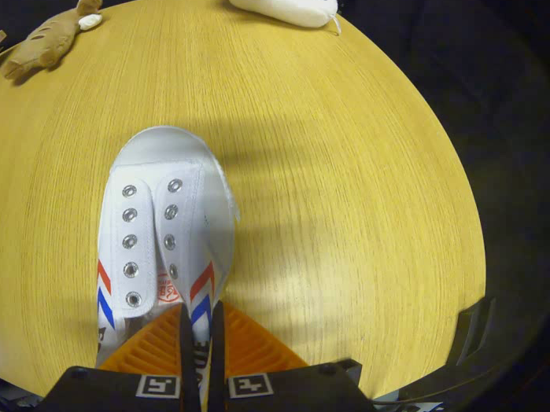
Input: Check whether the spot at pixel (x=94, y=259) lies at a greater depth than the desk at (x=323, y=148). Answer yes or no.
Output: no
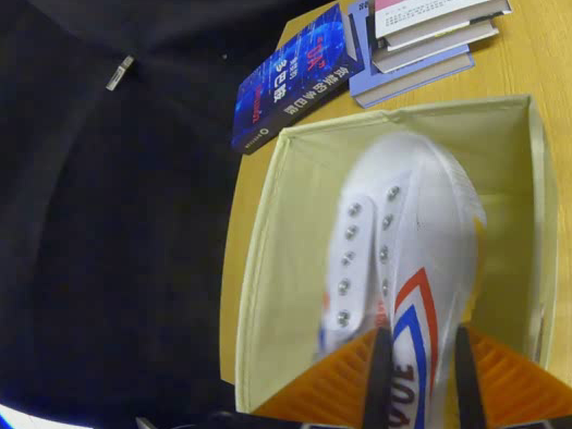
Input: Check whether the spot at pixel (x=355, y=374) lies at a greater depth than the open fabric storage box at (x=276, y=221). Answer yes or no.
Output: no
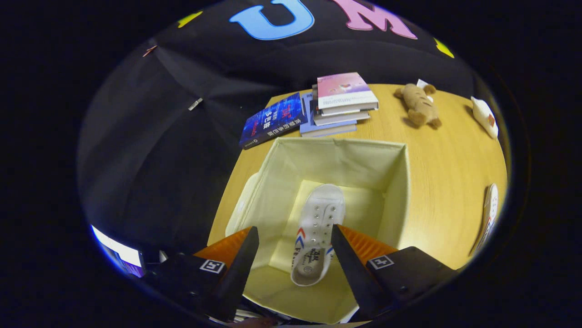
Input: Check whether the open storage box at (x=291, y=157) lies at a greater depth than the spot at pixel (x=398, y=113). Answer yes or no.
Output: no
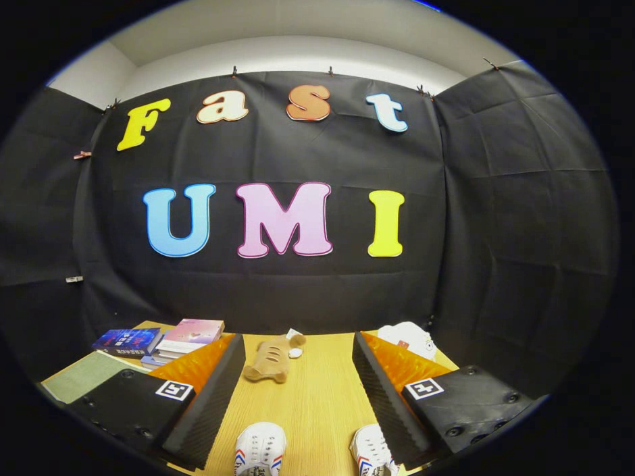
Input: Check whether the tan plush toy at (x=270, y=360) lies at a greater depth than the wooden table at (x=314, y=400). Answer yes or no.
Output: yes
